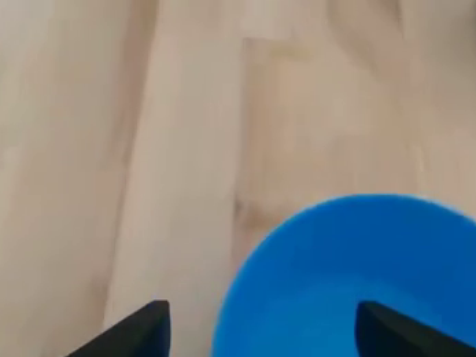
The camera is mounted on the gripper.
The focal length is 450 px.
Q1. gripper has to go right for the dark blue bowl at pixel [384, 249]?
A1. yes

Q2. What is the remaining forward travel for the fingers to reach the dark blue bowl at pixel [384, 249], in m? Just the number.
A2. 0.070

